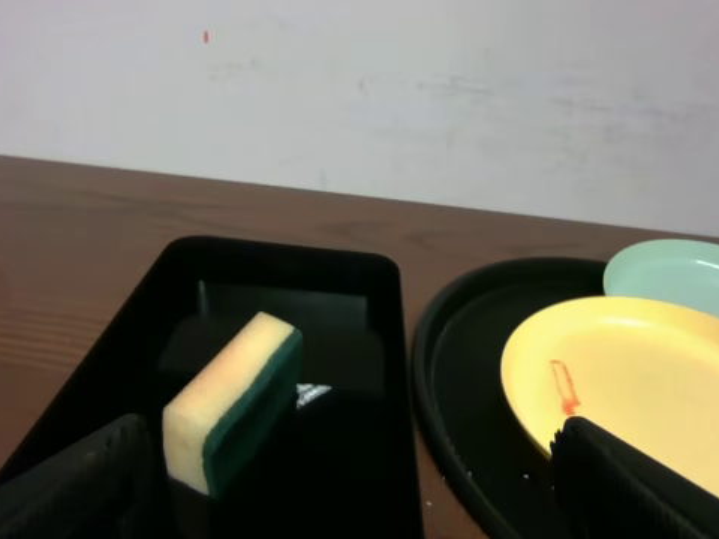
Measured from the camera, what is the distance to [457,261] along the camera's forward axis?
1.646 feet

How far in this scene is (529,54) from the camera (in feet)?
1.72

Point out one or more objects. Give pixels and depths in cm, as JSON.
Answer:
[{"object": "yellow plate", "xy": [650, 391], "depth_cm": 33.4}]

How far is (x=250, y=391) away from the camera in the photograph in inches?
9.97

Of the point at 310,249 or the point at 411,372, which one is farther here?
the point at 310,249

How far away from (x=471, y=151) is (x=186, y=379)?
1.374 feet

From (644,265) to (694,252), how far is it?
0.05 meters

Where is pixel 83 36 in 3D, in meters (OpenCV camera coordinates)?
(-0.315, -0.265, 0.545)

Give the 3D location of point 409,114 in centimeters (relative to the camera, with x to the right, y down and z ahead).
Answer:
(5.8, -18.0, 56.5)

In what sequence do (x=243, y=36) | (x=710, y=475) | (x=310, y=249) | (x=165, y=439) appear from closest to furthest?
1. (x=165, y=439)
2. (x=710, y=475)
3. (x=310, y=249)
4. (x=243, y=36)

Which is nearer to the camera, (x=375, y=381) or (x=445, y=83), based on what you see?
(x=375, y=381)

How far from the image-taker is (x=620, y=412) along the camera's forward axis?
323 mm

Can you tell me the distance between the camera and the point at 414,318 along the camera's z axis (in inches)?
16.14

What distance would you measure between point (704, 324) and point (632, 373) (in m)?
0.07

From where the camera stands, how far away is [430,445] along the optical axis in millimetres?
295

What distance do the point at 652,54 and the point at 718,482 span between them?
17.31 inches

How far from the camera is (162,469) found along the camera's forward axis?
26.5 cm

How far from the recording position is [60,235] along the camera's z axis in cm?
46.5
